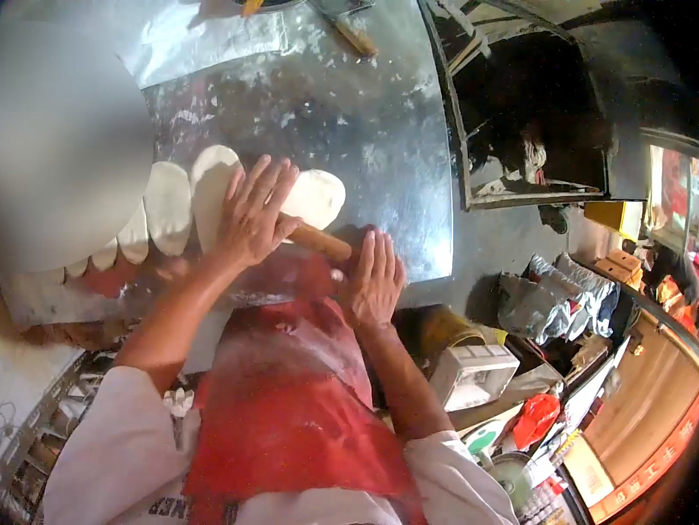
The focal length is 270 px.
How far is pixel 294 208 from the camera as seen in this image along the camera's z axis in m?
0.405

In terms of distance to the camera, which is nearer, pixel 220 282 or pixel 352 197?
pixel 220 282

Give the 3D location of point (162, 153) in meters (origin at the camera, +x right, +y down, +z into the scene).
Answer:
(-0.311, -0.190, 0.347)

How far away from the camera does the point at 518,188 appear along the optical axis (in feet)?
2.347

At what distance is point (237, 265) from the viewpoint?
1.195 ft

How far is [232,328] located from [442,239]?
1.774 feet

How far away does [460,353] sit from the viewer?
1043mm

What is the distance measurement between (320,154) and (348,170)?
2.08 inches

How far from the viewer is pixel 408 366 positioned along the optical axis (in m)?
0.406

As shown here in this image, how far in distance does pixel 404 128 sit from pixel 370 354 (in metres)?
0.396

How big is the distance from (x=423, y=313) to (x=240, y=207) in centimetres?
123.5

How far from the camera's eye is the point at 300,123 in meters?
0.382

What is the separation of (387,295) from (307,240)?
0.514 feet

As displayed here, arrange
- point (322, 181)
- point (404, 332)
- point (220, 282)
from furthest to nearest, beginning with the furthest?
1. point (404, 332)
2. point (322, 181)
3. point (220, 282)

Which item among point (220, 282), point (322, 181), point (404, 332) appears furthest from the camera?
point (404, 332)

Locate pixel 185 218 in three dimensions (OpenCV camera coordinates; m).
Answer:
(-0.263, -0.073, 0.371)

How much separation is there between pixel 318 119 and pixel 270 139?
0.084 metres

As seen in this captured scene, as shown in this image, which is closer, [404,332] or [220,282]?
[220,282]

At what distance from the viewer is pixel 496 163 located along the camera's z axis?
3.740ft

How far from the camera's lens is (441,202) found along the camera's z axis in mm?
465

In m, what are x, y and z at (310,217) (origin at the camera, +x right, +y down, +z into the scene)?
(-0.060, -0.071, 0.418)

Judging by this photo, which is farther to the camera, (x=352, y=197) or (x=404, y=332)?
(x=404, y=332)

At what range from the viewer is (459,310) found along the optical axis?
1.463 meters
